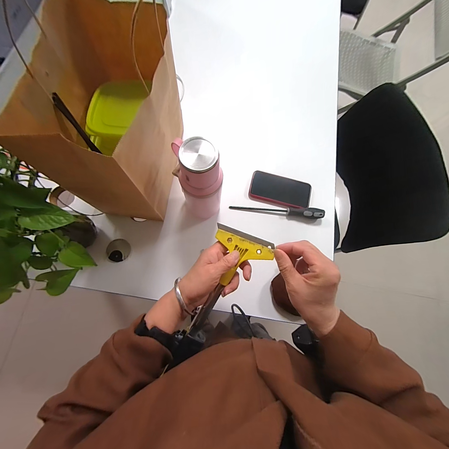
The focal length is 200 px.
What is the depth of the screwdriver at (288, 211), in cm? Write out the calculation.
Edge pixels: (229, 208), (324, 210)
Real size across the line of sight ≈ 24.7 cm
Apparent size = √((324 - 229)² + (210 - 208)²) = 95 px
Distance = focal length · real size / apparent size = 200 · 24.7 / 95 = 52.0 cm
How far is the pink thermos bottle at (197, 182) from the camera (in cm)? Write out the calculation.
Edge pixels: (193, 136), (203, 219)
Real size across the line of sight ≈ 16.8 cm
Apparent size = √((203 - 193)² + (219 - 136)²) = 84 px
Distance = focal length · real size / apparent size = 200 · 16.8 / 84 = 40.0 cm
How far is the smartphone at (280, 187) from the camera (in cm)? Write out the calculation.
Edge pixels: (250, 183), (310, 198)
Real size across the line of sight ≈ 16.2 cm
Apparent size = √((310 - 250)² + (198 - 183)²) = 62 px
Distance = focal length · real size / apparent size = 200 · 16.2 / 62 = 52.3 cm
